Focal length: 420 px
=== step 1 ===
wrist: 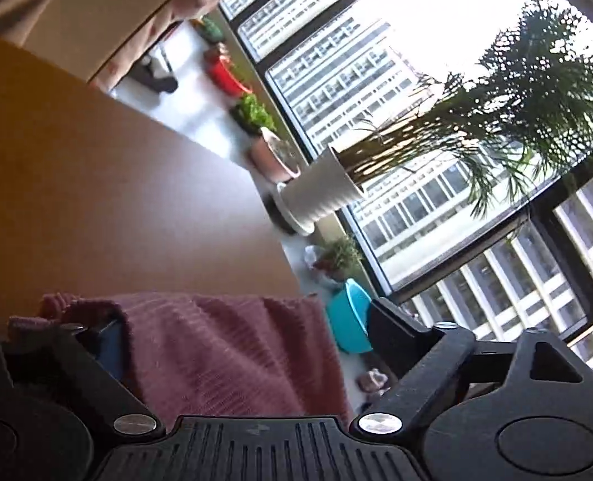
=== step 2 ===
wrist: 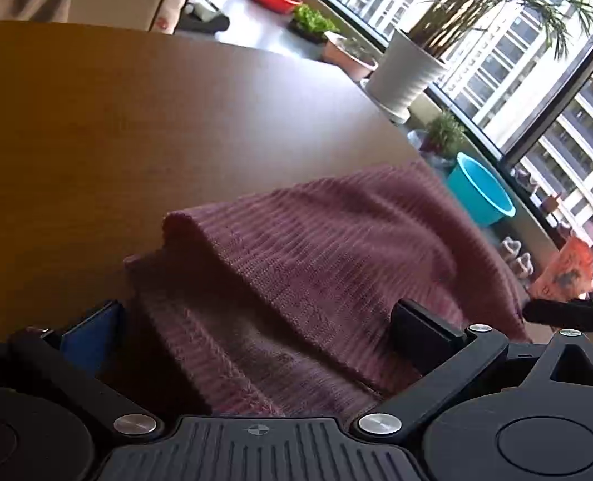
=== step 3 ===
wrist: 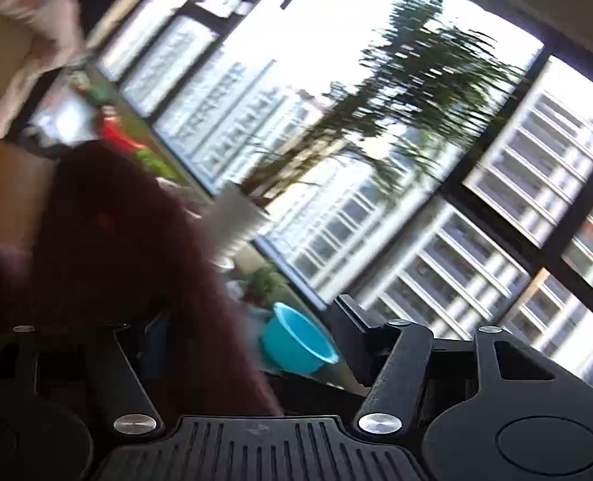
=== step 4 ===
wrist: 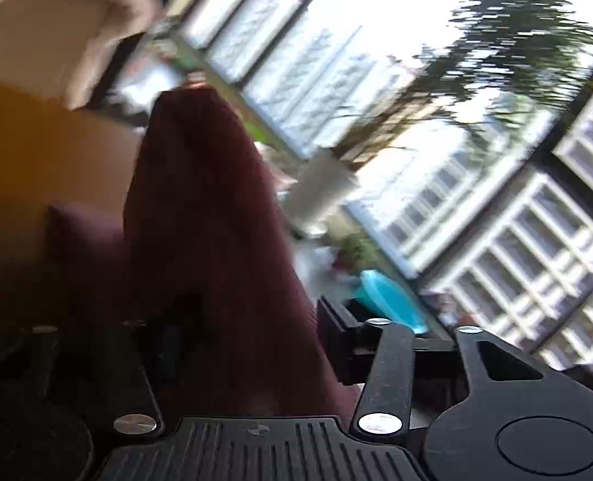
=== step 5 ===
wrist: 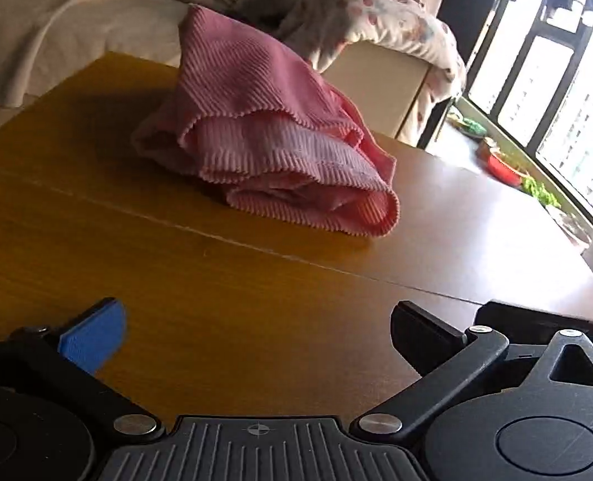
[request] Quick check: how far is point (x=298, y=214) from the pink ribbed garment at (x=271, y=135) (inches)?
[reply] 2.3 inches.
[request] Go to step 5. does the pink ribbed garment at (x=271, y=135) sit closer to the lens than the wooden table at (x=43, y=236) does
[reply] No.
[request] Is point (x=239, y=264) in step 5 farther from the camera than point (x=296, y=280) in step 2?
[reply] Yes.
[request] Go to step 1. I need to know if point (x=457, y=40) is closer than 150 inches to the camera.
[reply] Yes.
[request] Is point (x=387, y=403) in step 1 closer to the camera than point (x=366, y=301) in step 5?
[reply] Yes.
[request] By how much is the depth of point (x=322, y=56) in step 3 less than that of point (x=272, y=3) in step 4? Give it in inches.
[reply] 22.8 inches.
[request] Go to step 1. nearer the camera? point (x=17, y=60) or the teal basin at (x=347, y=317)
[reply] Point (x=17, y=60).
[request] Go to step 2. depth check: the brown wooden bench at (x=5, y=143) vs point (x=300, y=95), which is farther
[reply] Point (x=300, y=95).
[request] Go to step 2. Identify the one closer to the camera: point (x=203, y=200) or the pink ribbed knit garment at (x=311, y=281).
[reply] The pink ribbed knit garment at (x=311, y=281).
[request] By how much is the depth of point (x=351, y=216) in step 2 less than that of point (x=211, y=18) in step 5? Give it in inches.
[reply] 3.7 inches.
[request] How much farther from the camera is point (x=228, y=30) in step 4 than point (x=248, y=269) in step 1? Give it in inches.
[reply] 106.6 inches.
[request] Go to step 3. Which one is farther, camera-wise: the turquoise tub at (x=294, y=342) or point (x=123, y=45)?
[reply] Point (x=123, y=45).
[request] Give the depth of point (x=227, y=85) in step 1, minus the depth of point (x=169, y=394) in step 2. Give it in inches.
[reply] 96.3 inches.
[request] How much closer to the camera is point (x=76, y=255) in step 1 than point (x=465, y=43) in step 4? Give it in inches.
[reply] 60.2 inches.
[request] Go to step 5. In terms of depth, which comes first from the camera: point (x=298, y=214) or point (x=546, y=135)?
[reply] Point (x=298, y=214).
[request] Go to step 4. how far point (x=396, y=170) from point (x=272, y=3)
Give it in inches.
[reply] 69.7 inches.
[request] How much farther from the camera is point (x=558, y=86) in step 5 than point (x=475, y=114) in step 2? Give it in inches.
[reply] 17.4 inches.
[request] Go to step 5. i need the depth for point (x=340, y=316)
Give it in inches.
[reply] 8.0 inches.
